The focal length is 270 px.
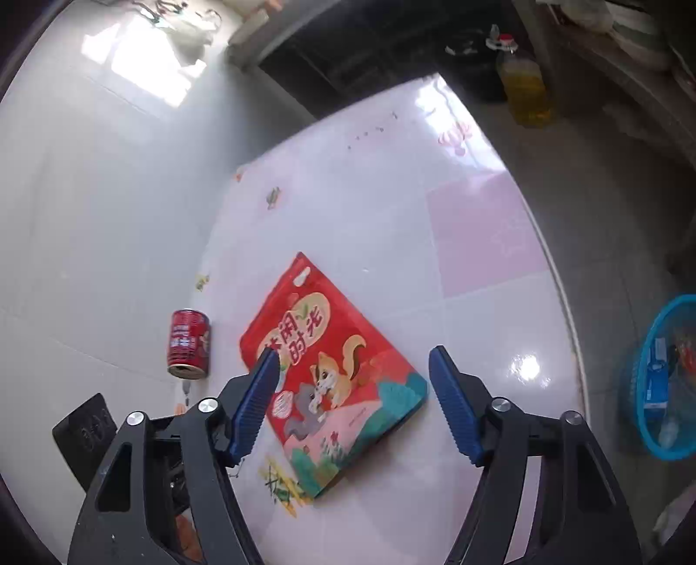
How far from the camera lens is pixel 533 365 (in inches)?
4.54

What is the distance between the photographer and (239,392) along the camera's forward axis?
0.264ft

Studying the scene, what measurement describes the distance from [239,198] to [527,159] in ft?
2.73

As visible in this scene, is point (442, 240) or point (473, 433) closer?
point (473, 433)

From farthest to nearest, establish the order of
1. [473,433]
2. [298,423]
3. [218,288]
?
1. [218,288]
2. [298,423]
3. [473,433]

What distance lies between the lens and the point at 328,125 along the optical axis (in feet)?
1.30

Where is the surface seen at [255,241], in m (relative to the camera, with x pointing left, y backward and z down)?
(0.148, -0.371, -0.065)

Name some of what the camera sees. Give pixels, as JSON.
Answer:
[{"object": "blue basket", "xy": [639, 391]}]

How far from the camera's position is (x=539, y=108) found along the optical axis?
59.2 cm

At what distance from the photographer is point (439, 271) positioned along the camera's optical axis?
175 mm

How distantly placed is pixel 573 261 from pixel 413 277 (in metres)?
0.57

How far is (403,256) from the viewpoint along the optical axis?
0.20 m

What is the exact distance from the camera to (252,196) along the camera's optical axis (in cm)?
46.3

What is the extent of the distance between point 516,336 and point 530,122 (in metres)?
0.96

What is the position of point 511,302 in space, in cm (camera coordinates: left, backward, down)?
(-9.0, -13.6, 1.0)

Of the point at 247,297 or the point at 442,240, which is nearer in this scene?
the point at 442,240

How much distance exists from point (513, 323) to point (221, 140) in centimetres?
87.0

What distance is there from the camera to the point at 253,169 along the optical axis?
0.55 m
